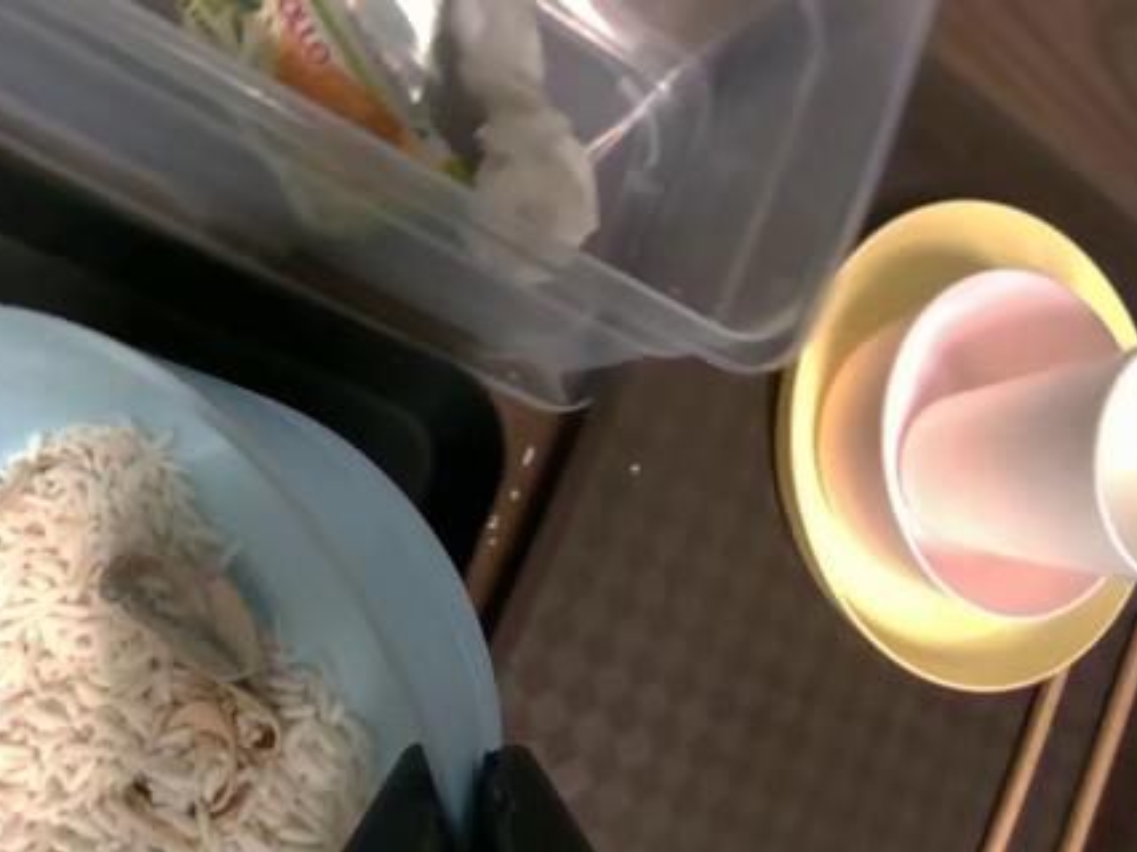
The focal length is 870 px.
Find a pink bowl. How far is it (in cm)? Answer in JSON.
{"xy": [1004, 324], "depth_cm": 30.6}
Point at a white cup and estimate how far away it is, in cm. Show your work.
Location: (1087, 466)
Endpoints: (1084, 361), (1084, 570)
Size in pixels = 570 - 361 = 209 px
True size ≈ 6.4 cm
Distance = focal length * true size / size in pixels = 870 * 6.4 / 209 = 26.6 cm
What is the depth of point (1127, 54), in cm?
38.8
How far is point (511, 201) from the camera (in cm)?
25.4
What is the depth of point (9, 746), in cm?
13.9
